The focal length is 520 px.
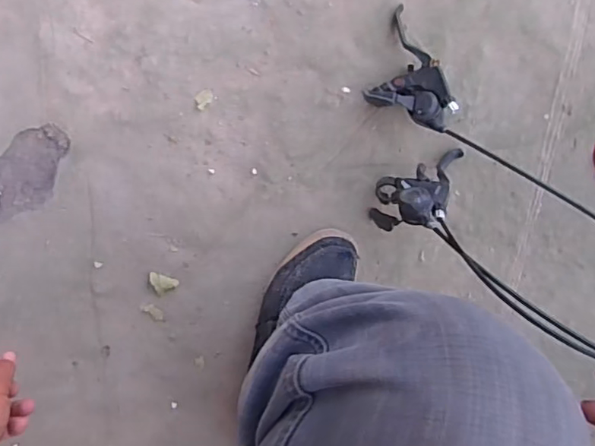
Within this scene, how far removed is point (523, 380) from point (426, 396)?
1.55 inches

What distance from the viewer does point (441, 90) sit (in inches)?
24.31

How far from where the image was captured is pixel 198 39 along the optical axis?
0.604m

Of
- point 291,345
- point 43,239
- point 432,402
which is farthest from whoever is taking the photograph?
point 43,239

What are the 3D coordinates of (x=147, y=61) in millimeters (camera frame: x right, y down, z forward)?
(-178, -190, 592)

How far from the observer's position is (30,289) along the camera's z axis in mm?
597

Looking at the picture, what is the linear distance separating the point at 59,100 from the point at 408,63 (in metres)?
0.424

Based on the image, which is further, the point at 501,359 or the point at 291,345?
the point at 291,345

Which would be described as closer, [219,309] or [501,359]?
[501,359]

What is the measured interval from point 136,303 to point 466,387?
49.9 centimetres

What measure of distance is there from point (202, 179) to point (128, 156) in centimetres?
9.4

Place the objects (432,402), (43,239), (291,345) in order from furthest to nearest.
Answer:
1. (43,239)
2. (291,345)
3. (432,402)

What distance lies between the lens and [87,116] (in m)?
0.582

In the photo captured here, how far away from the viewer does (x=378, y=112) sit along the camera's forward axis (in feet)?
2.182

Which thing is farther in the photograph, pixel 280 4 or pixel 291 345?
pixel 280 4

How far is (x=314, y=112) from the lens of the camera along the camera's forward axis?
2.111 feet

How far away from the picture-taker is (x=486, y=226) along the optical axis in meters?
0.728

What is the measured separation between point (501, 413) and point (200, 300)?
48.4cm

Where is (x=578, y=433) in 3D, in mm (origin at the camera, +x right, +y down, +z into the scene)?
(109, 82, 221)

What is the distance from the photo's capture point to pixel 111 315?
63.1 centimetres

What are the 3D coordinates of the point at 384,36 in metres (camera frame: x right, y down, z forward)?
(0.106, -0.232, 0.651)

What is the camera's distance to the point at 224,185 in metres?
0.639

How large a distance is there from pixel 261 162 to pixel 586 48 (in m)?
0.453
